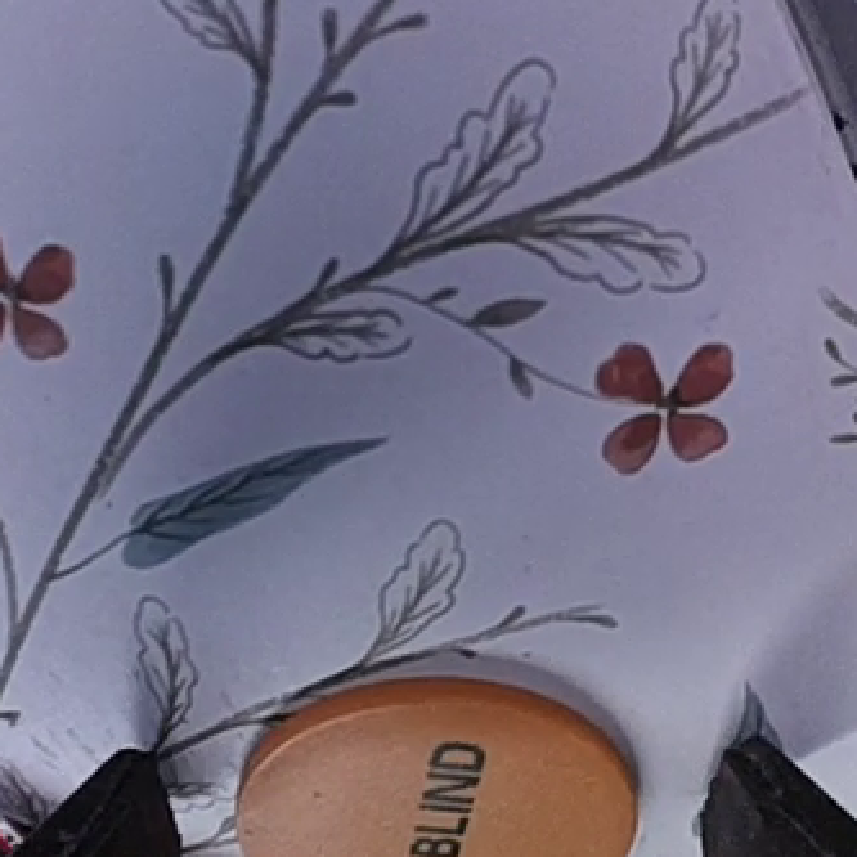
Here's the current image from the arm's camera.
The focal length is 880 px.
If I want the fingers aimed exactly at the orange BIG BLIND button @ (410, 811), how do I shift them without going forward?

Left by 0.4 cm / down by 0.1 cm

